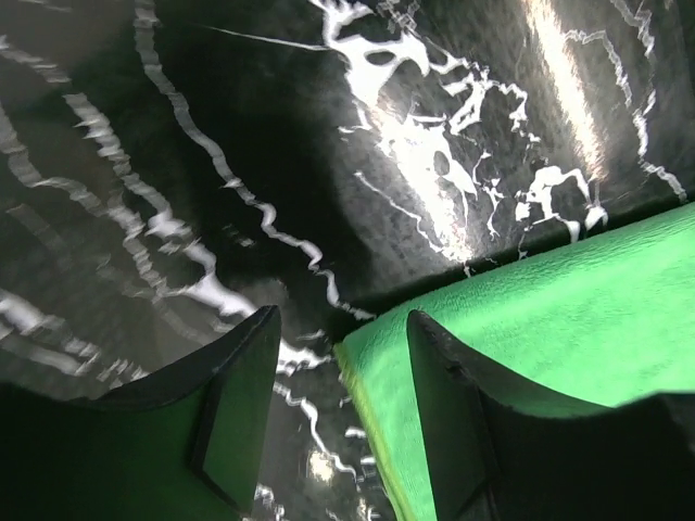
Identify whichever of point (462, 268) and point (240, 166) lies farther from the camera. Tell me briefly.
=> That would be point (462, 268).
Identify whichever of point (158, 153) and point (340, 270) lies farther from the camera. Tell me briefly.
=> That would be point (340, 270).
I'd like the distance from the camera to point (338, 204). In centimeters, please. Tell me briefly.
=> Roughly 15.7 cm from the viewpoint.
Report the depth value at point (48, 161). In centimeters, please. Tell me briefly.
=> The camera is 13.5 cm from point (48, 161).
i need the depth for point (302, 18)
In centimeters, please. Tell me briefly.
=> 12.9 cm.
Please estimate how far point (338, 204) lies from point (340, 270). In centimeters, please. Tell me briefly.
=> Estimated: 2.7 cm.
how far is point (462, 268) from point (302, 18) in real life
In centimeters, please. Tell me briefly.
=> approx 11.0 cm
